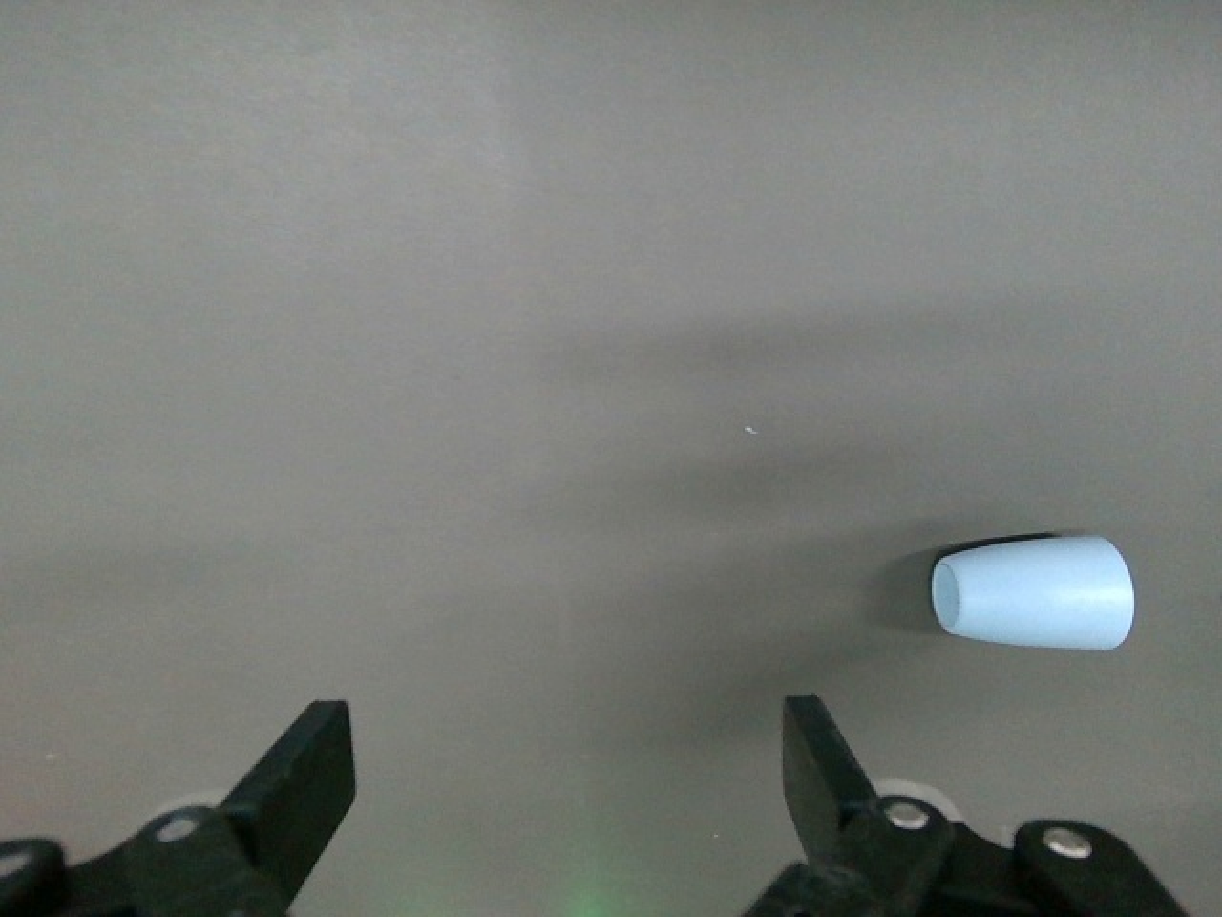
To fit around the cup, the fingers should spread 0.071 m.
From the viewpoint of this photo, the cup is 0.476 m away.
